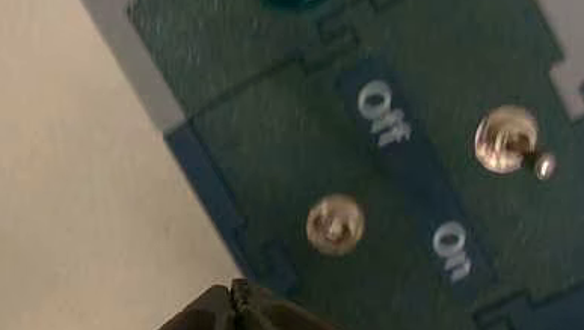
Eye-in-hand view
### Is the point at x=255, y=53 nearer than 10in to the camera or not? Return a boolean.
True

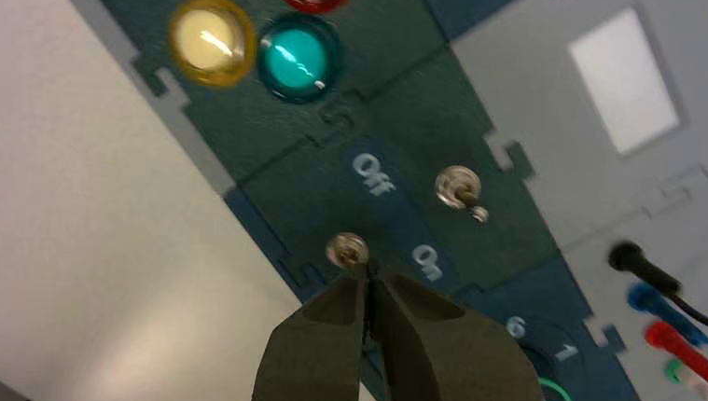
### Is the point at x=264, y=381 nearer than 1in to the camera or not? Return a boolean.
False

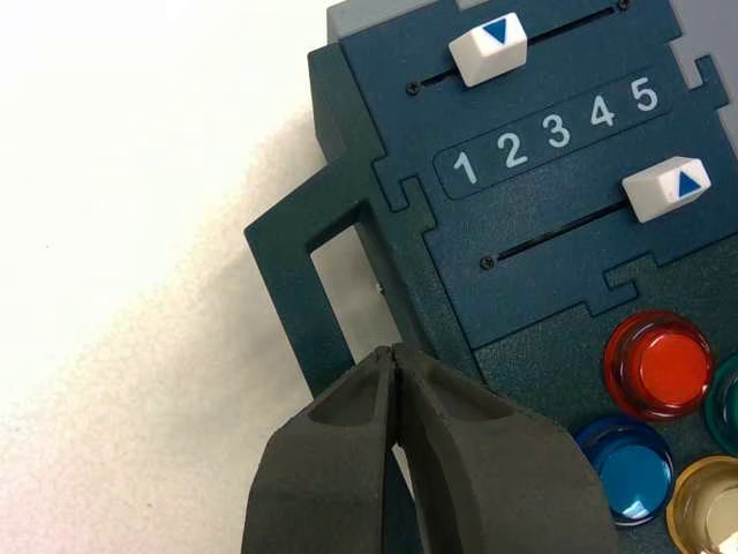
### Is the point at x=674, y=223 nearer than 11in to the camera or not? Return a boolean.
True

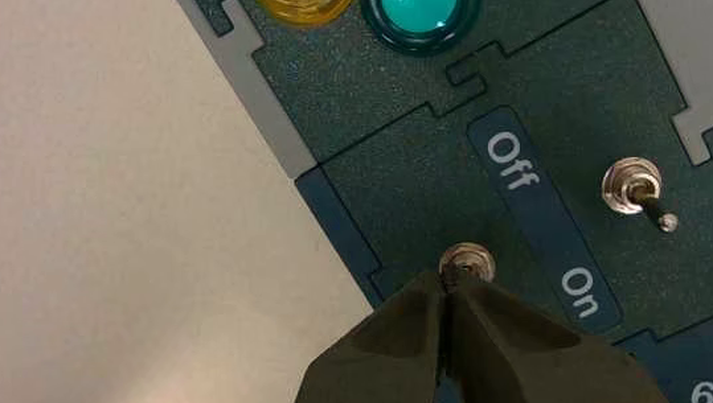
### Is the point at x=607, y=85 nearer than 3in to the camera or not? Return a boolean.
False

